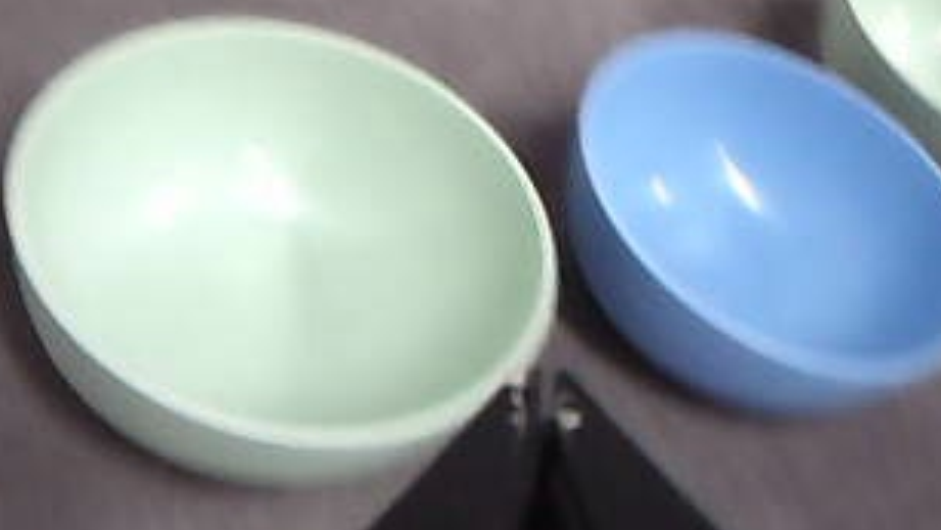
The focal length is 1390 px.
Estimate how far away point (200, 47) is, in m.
0.379
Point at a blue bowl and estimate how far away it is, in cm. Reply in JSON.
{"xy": [780, 219], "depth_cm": 48.6}
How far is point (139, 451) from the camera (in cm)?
34.9
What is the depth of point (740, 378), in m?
0.394
